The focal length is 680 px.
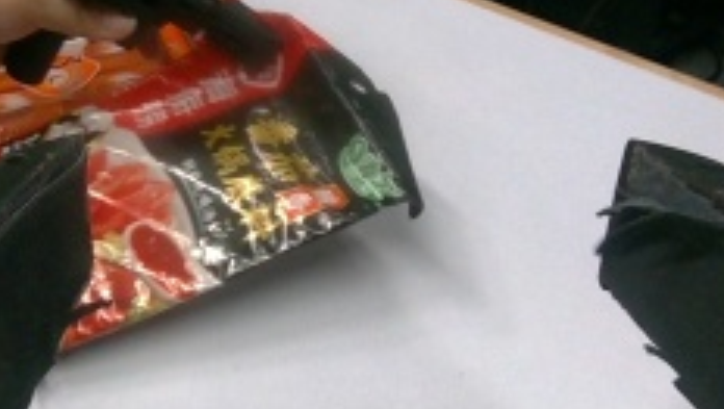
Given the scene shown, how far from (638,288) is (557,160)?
1.130 ft

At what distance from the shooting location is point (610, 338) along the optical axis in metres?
0.324

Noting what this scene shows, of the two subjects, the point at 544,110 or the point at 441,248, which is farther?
the point at 544,110

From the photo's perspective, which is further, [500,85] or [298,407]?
[500,85]

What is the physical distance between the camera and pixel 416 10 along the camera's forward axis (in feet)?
1.989

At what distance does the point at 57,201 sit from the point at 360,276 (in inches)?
10.78

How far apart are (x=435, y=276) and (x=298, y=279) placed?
0.069m

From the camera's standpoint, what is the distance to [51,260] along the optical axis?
8.4 cm

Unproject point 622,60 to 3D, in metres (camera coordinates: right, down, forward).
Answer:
(0.194, -0.109, 0.528)

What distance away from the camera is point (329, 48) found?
1.158 ft

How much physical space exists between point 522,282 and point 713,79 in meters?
1.633

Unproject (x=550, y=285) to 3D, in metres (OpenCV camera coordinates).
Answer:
(0.090, 0.039, 0.349)

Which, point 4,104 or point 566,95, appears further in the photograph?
point 566,95

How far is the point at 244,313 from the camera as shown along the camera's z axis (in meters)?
0.333

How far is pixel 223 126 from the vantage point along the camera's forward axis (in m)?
0.354

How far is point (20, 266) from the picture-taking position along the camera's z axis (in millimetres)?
76

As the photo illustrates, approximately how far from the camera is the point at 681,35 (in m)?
1.722

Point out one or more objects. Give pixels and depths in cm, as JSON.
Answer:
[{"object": "packet", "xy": [244, 182], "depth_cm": 33.4}]
